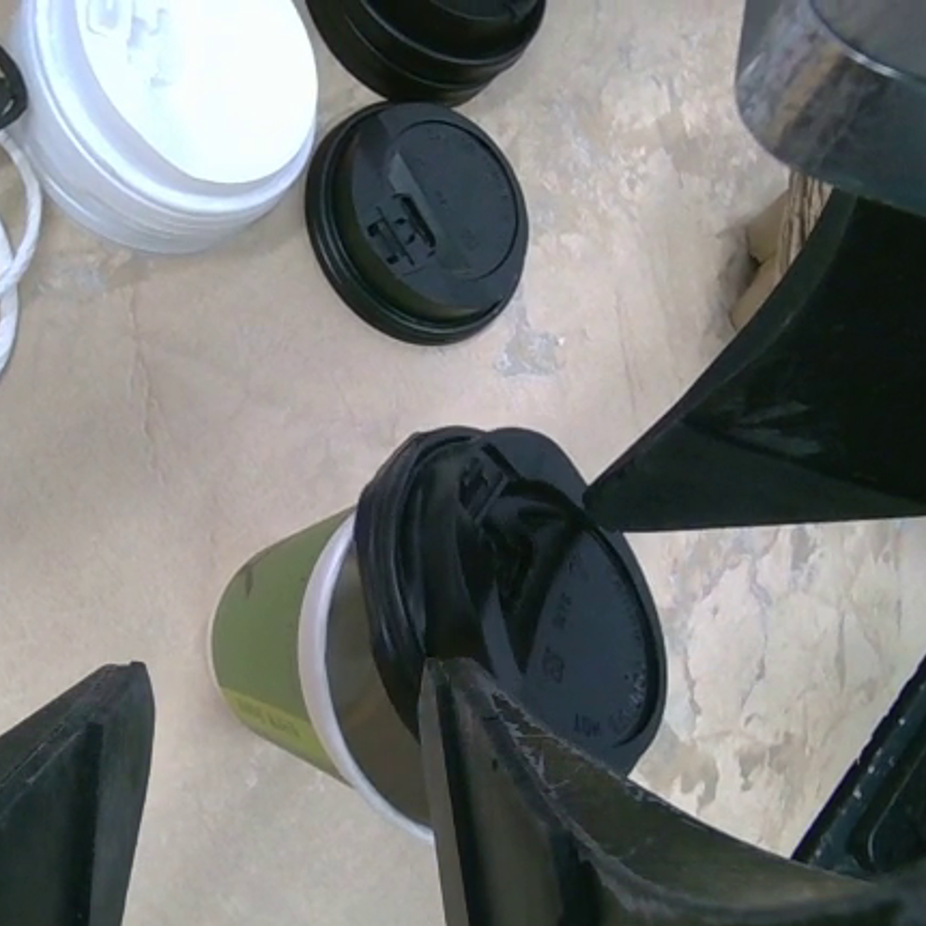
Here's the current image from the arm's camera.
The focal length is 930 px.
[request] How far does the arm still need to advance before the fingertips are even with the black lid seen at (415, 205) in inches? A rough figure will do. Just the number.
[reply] 9
